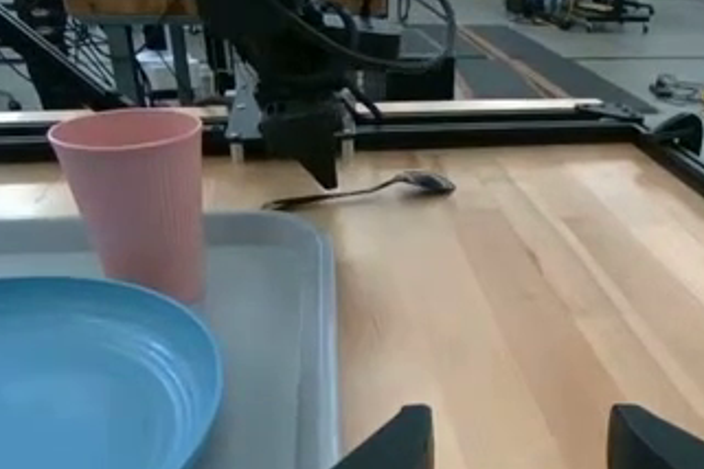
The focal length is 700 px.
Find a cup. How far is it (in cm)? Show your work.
Location: (156, 172)
Edge pixels: (79, 208), (199, 206)
Apparent span = √((199 − 79)² + (208 − 206)²) = 120 px
Real span ≈ 6.5 cm
Depth = focal length × real span ÷ apparent span = 700 × 6.5 ÷ 120 = 37.9 cm
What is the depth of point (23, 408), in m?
0.342
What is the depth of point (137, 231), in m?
0.399
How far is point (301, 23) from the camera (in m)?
0.458
